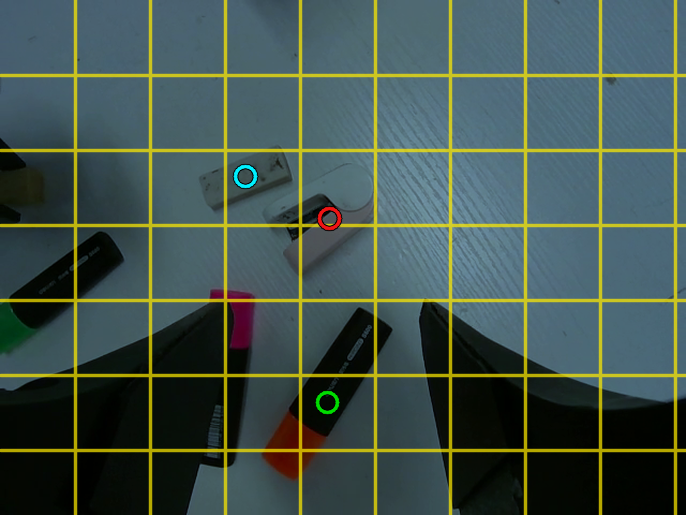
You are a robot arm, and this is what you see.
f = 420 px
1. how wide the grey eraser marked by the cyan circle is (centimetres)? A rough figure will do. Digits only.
2
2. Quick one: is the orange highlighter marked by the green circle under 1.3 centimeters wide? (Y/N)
N.
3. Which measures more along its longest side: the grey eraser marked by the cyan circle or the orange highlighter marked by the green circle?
orange highlighter
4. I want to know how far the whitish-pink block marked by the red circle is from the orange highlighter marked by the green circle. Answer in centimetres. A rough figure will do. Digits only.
10
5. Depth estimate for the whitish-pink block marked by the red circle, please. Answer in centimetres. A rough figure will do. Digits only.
23
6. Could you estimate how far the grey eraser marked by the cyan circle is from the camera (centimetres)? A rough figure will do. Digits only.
25
